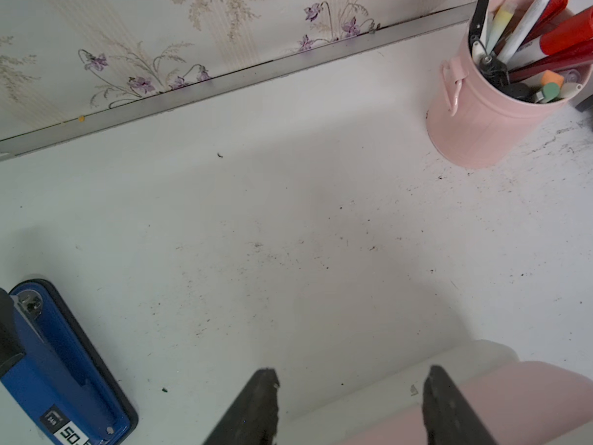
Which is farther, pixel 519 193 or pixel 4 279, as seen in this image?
pixel 4 279

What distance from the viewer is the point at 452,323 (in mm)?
286

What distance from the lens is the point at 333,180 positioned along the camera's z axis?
327 millimetres

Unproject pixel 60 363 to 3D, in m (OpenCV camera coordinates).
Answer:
(-0.179, 0.101, 0.301)

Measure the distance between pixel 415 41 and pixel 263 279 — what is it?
29.1 cm

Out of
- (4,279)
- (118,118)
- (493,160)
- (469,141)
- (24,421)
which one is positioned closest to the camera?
(469,141)

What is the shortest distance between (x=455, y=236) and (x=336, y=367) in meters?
0.16

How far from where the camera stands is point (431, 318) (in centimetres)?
29.0

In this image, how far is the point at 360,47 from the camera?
14.41 inches

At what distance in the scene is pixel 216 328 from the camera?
0.32 m

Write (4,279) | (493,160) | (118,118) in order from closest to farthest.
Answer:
(493,160), (4,279), (118,118)

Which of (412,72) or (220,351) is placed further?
(412,72)

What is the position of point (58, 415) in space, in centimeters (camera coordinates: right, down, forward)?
(-16.6, 12.8, 27.9)

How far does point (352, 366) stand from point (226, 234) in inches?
6.37

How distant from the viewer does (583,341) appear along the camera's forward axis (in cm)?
26.7

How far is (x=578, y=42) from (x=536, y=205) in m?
0.15

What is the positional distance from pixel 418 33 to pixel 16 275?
1.540 ft

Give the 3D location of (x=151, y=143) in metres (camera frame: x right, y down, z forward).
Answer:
(-0.143, -0.077, 0.360)

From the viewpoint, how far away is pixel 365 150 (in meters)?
0.33

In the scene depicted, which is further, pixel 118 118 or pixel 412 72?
pixel 118 118

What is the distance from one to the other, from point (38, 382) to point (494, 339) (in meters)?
0.36

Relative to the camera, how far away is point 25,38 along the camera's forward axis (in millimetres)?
304

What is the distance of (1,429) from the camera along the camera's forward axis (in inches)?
12.79
